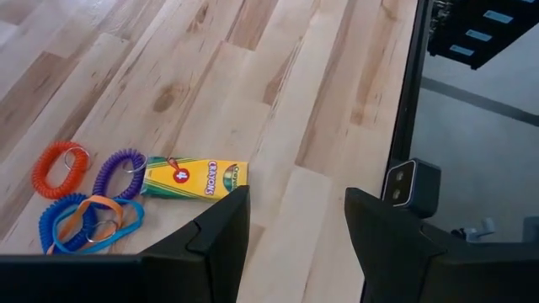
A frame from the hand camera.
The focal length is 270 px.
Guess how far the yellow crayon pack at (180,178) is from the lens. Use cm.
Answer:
25.8 centimeters
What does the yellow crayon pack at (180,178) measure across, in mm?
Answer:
38 millimeters
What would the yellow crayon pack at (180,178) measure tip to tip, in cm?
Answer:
9.6 centimeters
